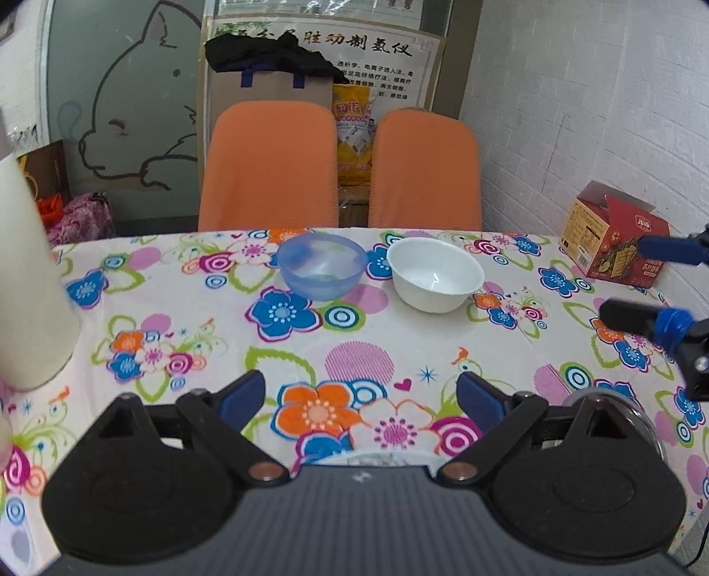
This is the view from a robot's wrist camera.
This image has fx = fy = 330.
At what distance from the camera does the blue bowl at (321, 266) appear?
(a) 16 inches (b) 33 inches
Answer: (a)
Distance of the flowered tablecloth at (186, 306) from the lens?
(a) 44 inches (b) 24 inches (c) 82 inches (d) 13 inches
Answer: (d)
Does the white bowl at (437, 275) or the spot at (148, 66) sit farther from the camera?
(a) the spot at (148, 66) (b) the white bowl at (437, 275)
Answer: (a)
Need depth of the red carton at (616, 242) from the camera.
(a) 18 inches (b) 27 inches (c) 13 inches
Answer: (a)
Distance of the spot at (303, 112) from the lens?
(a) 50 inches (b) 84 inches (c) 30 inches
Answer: (c)
